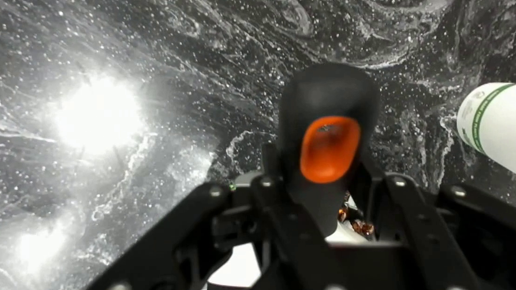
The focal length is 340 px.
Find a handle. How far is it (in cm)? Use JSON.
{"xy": [330, 101], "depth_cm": 12.2}
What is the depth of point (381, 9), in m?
0.283
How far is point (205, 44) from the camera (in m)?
0.278
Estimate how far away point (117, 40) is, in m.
0.271
